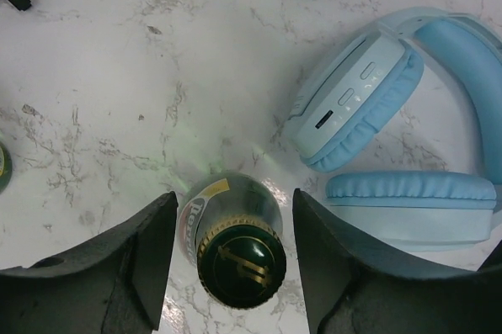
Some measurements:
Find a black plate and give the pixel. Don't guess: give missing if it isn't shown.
missing
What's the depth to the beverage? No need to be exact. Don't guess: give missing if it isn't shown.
0.10 meters.
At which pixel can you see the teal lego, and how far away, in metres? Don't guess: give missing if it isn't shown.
missing
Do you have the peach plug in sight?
no
